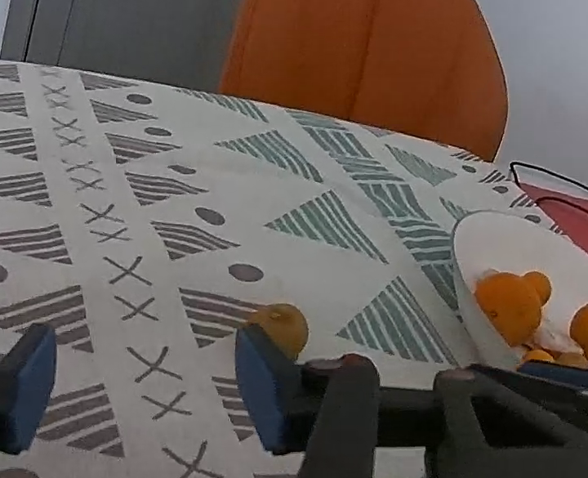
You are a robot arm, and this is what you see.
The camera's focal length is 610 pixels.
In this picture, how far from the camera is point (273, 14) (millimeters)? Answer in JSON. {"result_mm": 663}
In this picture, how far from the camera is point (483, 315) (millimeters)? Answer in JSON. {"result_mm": 301}
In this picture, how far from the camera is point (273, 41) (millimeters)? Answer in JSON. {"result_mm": 670}
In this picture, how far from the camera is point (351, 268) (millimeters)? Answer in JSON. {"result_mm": 347}
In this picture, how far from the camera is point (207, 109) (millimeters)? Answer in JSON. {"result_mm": 450}
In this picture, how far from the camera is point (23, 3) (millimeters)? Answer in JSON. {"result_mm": 1400}
